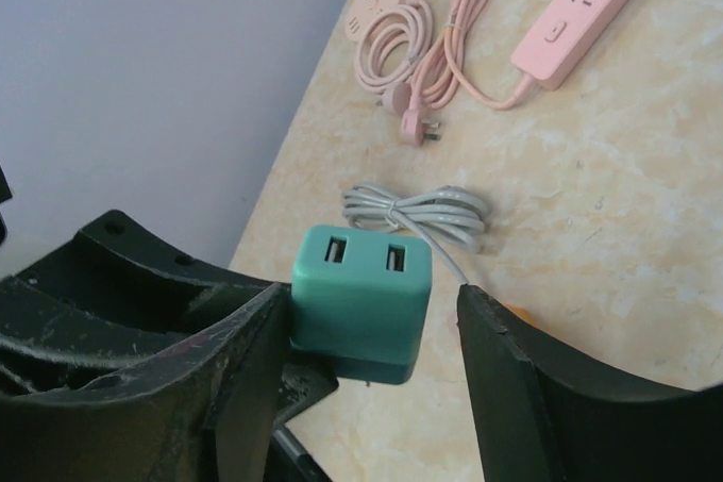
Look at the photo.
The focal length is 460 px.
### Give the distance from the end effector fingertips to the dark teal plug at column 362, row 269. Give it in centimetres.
Approximately 2.2 centimetres.

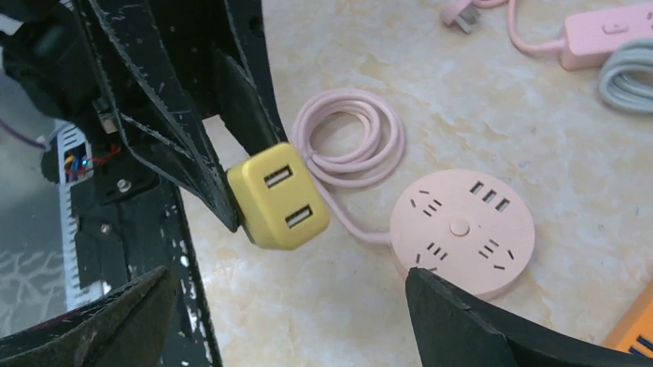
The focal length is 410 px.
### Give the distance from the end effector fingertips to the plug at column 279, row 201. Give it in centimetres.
Approximately 3.0 centimetres.

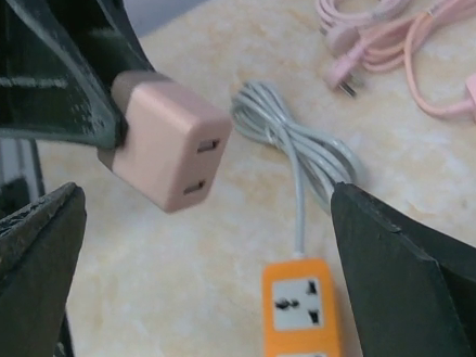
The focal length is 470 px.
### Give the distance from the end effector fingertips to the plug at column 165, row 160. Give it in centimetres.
Approximately 2.8 centimetres.

